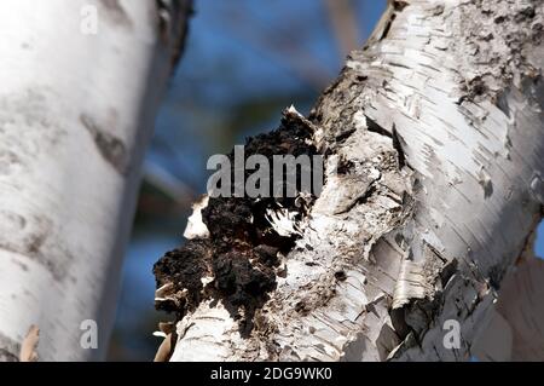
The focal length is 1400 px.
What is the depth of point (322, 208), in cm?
145.3
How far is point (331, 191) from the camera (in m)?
1.462
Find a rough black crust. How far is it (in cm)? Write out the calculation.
Location: (238, 241)
Edge pixels: (183, 316), (306, 122)
Apparent span = sqrt((306 - 183)^2 + (316 - 122)^2) = 230 px
True span: about 24.0 cm
Depth = focal length * true span / apparent span = 1400 * 24.0 / 230 = 146.1 cm
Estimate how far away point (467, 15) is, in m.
1.614
